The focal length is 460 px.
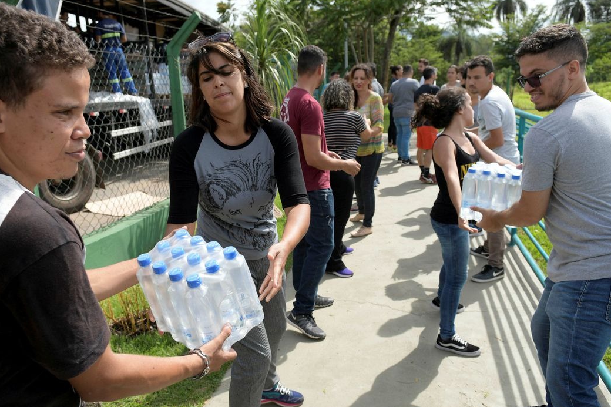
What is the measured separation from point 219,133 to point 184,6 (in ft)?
30.3

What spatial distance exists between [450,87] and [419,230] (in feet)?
9.57

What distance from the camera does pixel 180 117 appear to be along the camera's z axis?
17.3ft

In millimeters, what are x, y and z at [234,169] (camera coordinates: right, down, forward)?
(-345, -164, 2229)

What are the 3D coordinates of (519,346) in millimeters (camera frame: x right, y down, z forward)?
(1581, 1062, 3456)

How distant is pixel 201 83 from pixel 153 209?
126 inches

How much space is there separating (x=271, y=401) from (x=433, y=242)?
133 inches

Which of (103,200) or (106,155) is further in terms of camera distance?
(106,155)

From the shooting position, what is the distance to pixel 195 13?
458 centimetres

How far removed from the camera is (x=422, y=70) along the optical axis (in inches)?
418

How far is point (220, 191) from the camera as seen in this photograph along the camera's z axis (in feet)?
7.33

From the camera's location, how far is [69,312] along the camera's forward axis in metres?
1.00

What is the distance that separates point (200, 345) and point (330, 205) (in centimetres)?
220

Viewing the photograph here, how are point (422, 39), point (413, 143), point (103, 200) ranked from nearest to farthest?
point (103, 200) → point (413, 143) → point (422, 39)

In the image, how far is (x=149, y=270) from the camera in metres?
1.69

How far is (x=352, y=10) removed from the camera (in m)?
18.3

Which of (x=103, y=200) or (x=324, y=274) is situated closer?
(x=324, y=274)

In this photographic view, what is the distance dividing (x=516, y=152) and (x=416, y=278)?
160cm

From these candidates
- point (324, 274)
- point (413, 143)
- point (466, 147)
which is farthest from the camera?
point (413, 143)

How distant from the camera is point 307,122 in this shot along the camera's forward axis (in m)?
3.59

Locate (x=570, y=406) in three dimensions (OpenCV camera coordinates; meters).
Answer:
(1.18, 0.90, 2.08)

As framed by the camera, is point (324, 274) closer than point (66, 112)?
No

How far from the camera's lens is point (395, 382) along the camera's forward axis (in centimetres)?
309
